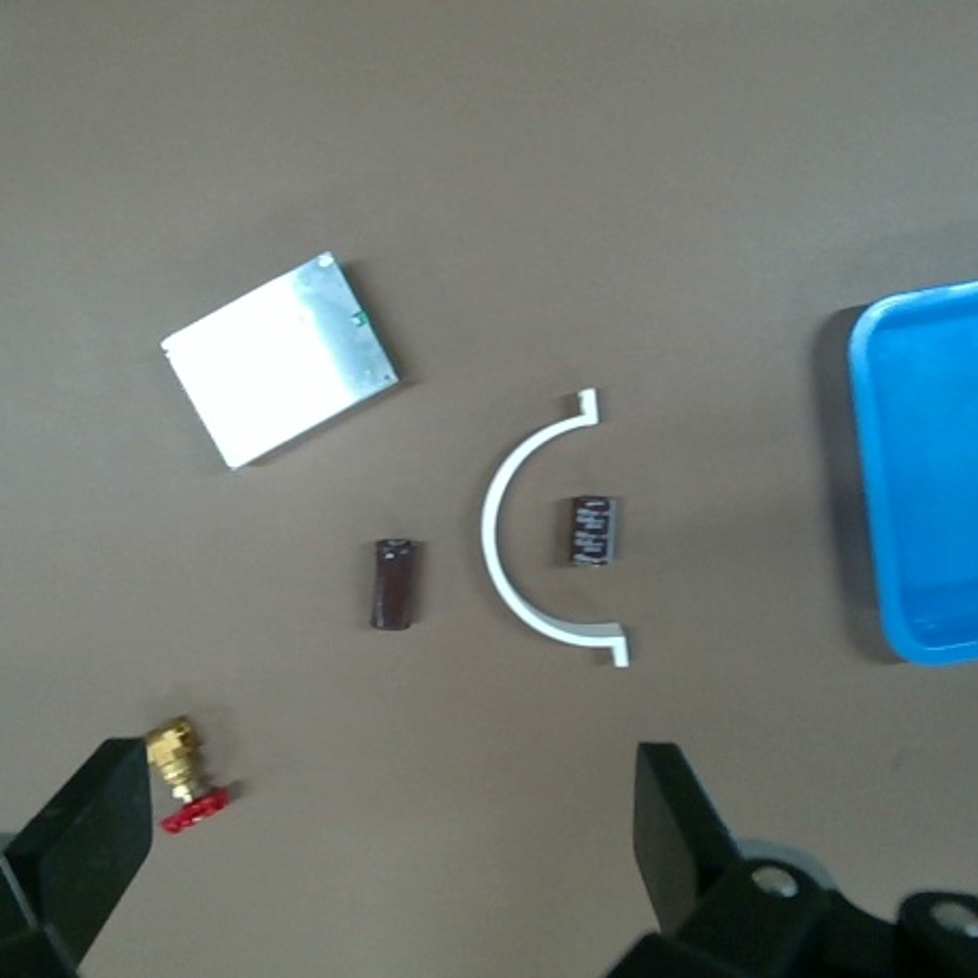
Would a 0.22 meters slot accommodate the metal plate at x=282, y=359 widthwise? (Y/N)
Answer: Y
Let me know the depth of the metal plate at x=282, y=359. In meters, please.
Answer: 0.558 meters
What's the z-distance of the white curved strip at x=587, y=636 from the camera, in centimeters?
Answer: 59.1 centimeters
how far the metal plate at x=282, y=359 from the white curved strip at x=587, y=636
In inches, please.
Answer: 11.4 inches
